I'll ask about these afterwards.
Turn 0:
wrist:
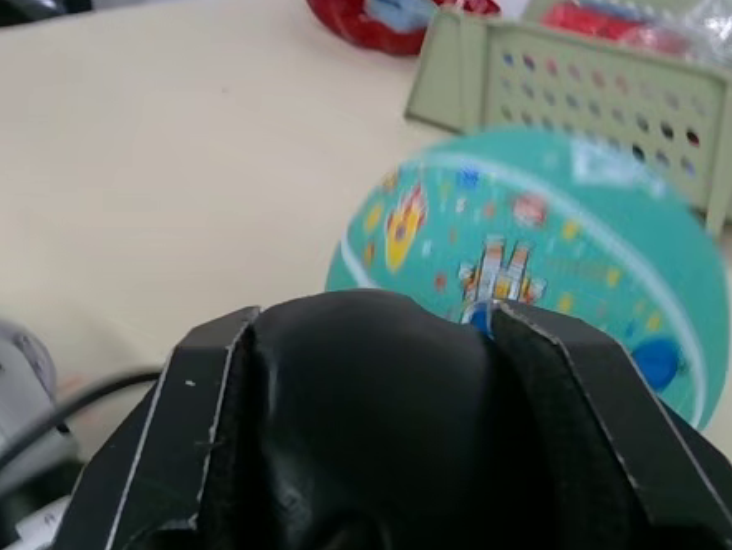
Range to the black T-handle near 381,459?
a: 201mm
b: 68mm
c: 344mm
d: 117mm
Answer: b: 68mm
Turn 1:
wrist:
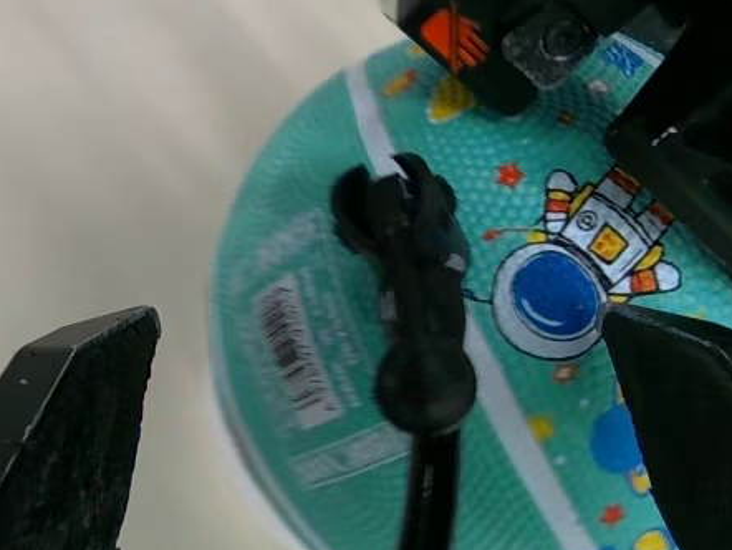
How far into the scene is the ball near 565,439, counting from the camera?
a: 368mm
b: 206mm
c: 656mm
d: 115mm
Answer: d: 115mm
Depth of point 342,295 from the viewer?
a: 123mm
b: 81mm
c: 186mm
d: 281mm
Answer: a: 123mm
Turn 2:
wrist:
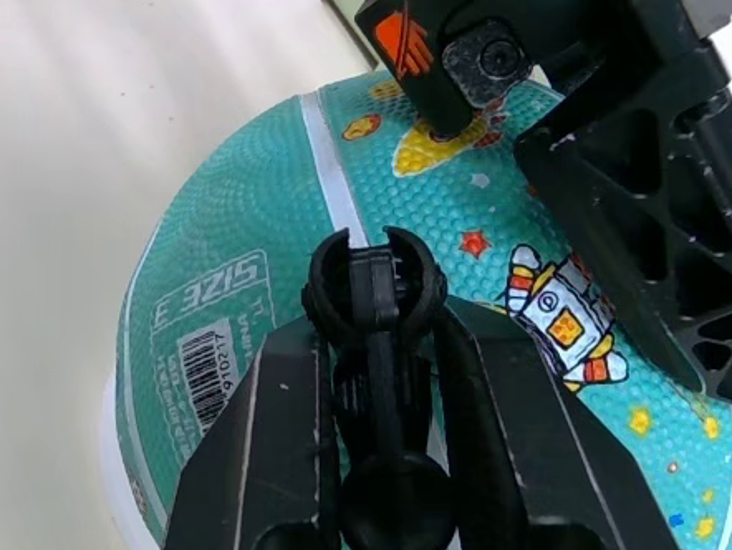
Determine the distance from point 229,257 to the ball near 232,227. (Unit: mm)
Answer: 7mm
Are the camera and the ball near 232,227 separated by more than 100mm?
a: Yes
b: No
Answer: a: Yes
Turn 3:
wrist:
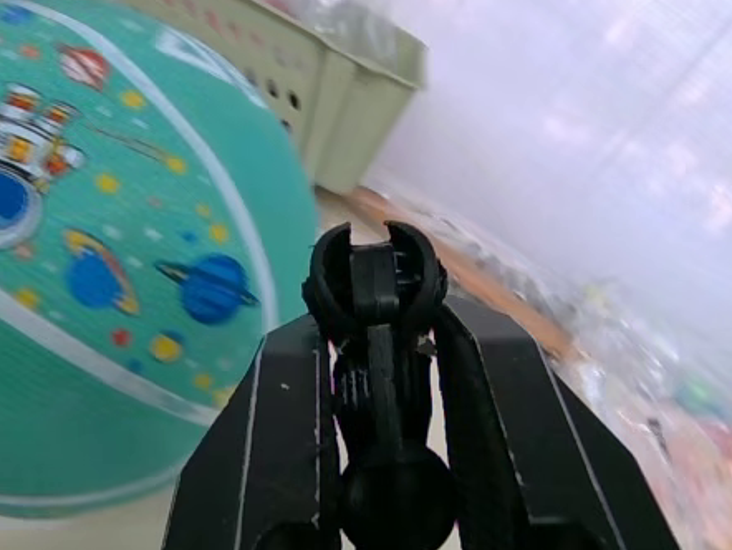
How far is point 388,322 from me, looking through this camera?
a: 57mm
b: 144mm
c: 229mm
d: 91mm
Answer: d: 91mm
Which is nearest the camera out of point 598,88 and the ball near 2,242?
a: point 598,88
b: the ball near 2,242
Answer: b: the ball near 2,242
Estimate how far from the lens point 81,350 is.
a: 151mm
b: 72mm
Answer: a: 151mm
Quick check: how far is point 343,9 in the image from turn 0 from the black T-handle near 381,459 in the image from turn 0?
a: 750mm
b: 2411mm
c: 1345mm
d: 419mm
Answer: a: 750mm
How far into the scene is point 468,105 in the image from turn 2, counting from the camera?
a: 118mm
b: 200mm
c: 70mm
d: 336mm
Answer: a: 118mm
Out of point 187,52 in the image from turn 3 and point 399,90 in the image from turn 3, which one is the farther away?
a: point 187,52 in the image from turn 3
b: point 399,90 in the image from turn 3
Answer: b: point 399,90 in the image from turn 3
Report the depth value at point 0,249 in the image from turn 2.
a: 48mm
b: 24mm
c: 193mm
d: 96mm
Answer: c: 193mm
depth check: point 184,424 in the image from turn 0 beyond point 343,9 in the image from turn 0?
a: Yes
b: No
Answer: b: No
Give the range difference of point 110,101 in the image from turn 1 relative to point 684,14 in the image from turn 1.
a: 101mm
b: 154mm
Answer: b: 154mm
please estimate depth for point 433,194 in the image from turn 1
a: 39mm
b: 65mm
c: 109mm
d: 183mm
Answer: c: 109mm
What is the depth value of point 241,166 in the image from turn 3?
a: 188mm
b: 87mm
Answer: a: 188mm
